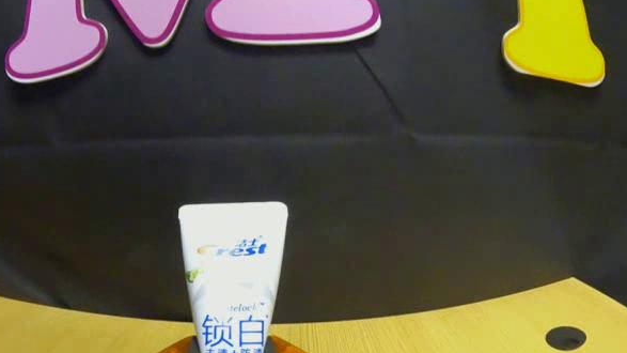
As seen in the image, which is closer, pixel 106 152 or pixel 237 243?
pixel 237 243

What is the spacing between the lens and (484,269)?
1.129ft

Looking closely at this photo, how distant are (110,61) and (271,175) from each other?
0.615ft

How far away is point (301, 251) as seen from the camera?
320mm

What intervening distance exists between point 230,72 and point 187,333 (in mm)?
305

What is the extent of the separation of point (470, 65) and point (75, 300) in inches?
21.37

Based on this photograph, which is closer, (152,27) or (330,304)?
(152,27)

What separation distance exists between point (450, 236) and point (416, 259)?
0.044 metres

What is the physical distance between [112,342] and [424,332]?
0.332 metres

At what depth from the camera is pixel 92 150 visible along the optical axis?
270 millimetres

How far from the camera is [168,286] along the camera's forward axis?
32.6 centimetres

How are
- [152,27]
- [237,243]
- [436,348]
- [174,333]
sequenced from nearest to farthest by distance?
[237,243] → [152,27] → [436,348] → [174,333]

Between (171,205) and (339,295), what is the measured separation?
200 millimetres

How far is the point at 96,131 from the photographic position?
0.870 ft

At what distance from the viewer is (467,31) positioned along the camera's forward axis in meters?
0.281

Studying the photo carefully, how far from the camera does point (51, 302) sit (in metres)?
0.333

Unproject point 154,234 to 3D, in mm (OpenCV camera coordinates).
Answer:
(-154, 66, 304)

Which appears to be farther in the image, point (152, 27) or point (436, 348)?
point (436, 348)

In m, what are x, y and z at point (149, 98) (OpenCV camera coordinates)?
(-0.139, -0.078, 0.264)

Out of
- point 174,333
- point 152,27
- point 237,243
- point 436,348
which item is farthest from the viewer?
point 174,333

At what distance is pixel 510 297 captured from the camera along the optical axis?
1.133 feet

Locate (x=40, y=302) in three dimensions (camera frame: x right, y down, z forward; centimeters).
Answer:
(-36.9, 20.5, 33.3)

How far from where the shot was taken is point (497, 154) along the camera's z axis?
0.311m
